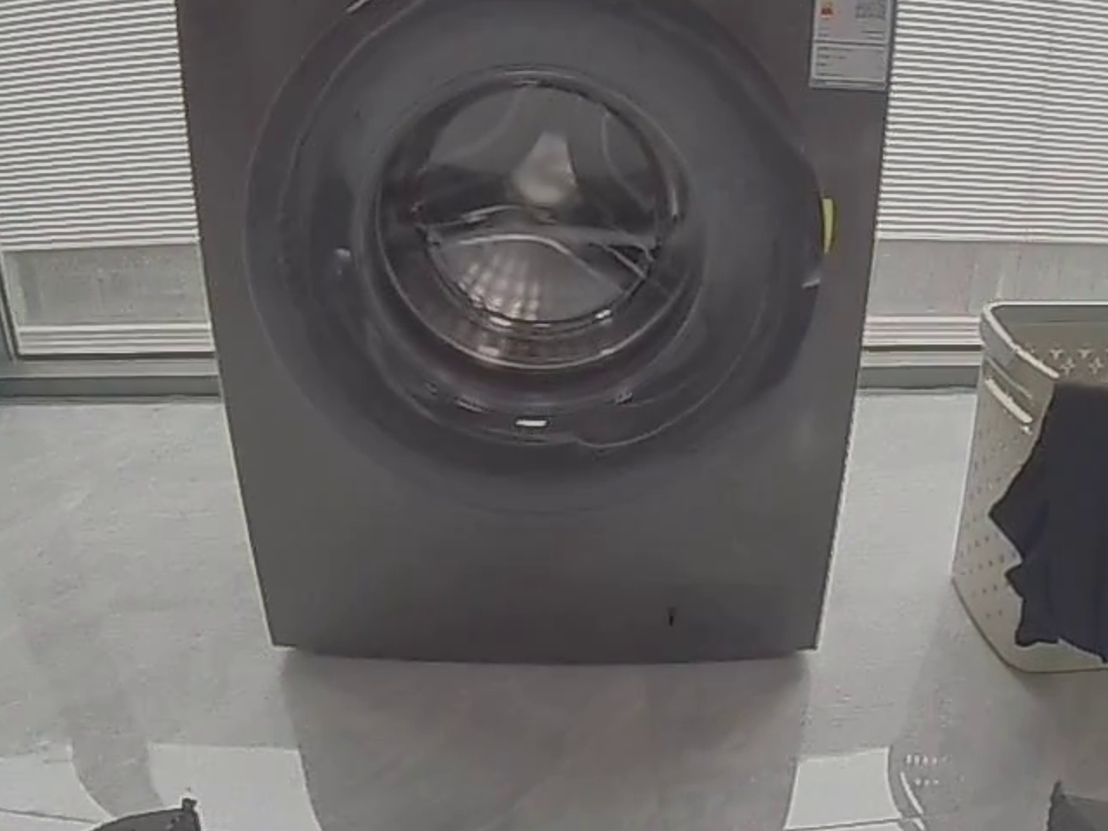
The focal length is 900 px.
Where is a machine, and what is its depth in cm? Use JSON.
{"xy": [530, 66], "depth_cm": 69.3}
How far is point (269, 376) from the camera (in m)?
0.795
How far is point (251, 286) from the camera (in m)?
0.746
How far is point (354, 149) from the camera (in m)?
0.719
